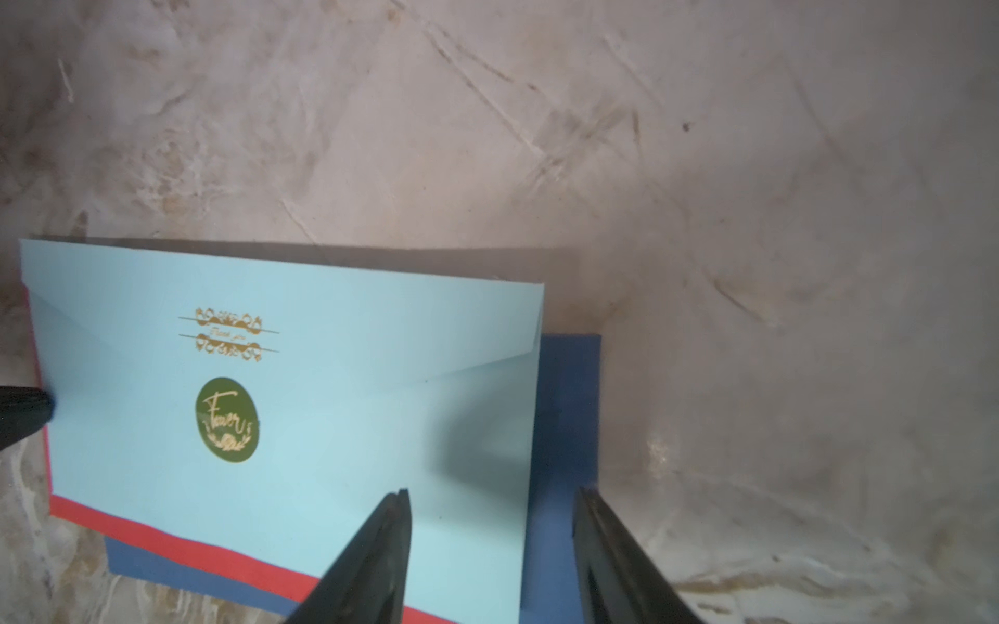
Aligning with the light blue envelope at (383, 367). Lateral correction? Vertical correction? Left 0.036m, up 0.022m
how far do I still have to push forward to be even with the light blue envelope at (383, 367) 0.030m
